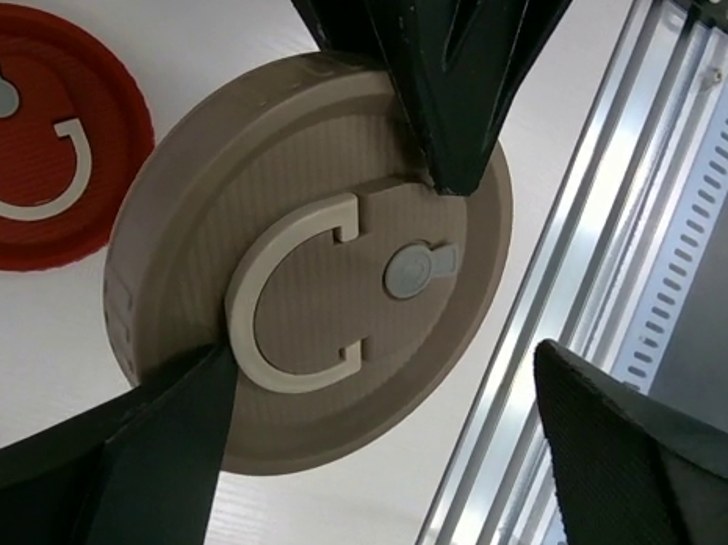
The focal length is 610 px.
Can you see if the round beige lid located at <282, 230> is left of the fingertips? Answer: Yes
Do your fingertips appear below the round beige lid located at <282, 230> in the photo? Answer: Yes
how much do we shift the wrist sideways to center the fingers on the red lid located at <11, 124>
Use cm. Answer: 16.1 to the left
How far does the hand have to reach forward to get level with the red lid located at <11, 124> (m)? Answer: 0.138
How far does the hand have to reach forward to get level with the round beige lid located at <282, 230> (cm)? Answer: 1.1
